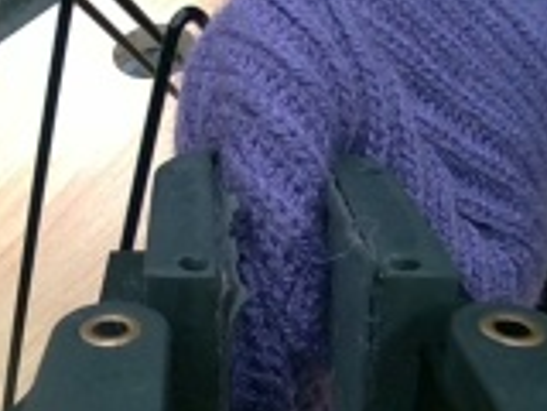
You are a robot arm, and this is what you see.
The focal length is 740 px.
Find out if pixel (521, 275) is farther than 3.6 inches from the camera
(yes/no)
Yes

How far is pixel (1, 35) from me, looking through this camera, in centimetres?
The camera is 133.7 centimetres from pixel (1, 35).

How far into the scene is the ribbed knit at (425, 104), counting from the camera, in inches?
Roughly 4.7 inches.

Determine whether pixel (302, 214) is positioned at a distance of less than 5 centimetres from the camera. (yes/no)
No

